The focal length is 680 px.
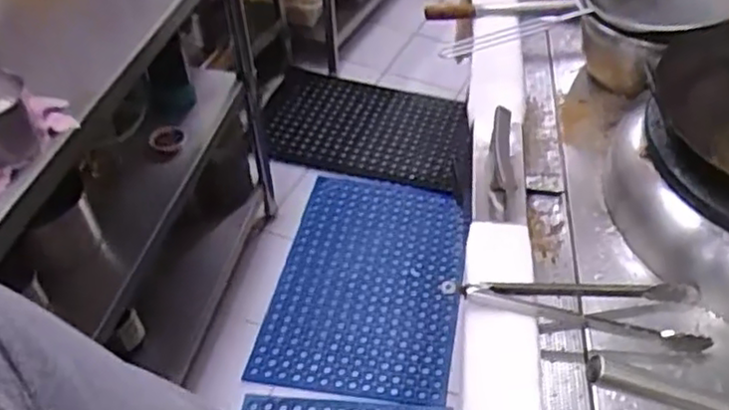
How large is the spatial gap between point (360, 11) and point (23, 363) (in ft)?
8.85

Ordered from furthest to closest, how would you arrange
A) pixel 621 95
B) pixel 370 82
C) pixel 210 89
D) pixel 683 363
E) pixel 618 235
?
pixel 370 82 > pixel 210 89 > pixel 621 95 > pixel 618 235 > pixel 683 363

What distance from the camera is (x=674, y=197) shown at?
3.151 ft

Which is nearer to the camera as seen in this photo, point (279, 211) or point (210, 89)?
point (210, 89)

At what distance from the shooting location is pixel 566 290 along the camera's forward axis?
0.87 metres

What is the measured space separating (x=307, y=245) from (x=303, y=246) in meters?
0.01

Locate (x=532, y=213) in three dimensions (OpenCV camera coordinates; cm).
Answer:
(26.6, 1.3, 104.8)

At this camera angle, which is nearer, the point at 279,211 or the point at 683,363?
the point at 683,363

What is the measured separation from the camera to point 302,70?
291.7 centimetres

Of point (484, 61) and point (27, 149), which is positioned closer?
point (27, 149)

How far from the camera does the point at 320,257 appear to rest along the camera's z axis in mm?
2113

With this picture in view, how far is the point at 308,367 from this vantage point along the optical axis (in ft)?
5.76

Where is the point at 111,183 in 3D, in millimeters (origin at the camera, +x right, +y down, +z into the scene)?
(-538, -43, 1587)

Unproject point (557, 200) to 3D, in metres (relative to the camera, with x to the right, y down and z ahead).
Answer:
(0.313, -0.008, 1.070)

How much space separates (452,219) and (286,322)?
612mm

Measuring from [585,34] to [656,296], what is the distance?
0.65m

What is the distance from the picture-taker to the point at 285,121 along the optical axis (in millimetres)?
2613

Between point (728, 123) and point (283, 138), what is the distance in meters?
1.82

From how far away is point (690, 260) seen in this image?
0.96 metres

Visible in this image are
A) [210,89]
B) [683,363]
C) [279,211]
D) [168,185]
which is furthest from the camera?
[279,211]

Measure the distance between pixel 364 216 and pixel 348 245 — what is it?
0.420 feet

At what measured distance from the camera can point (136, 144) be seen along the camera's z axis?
160.1 centimetres

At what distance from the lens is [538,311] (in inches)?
33.82
